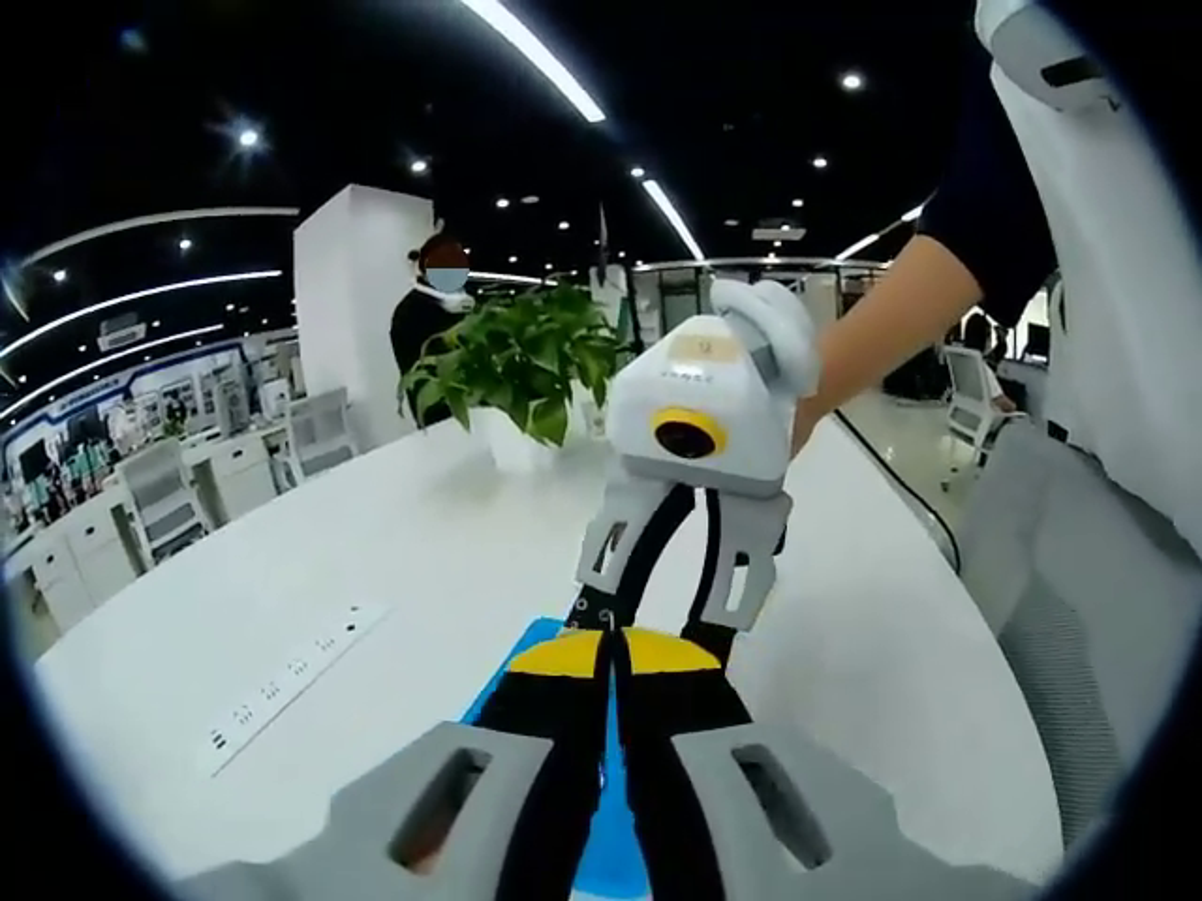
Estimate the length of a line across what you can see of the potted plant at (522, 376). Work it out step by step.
Real span ~ 30.8 cm
Opposite edges: (458, 421), (605, 320)
Span in the image = sqrt((605 - 458)**2 + (421 - 320)**2) = 178 px
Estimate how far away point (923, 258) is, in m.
0.188
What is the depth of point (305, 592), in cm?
35.0
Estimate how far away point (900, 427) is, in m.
3.377
